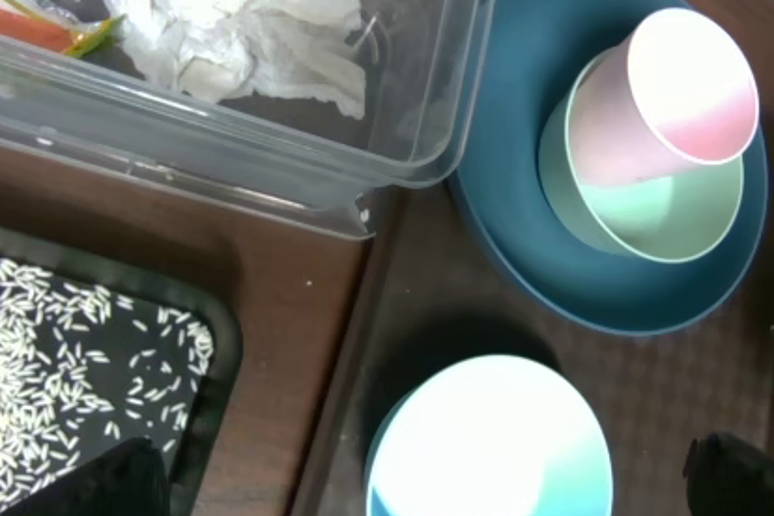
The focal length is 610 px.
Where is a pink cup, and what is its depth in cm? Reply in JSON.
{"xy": [666, 109], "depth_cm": 31.1}
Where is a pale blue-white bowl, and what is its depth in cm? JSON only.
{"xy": [487, 475], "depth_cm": 30.8}
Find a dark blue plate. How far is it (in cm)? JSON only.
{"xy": [571, 8], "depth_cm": 34.2}
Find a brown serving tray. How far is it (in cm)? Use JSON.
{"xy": [677, 386], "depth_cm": 36.7}
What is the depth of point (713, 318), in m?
0.385
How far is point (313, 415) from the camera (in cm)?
28.7
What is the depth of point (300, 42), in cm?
28.2
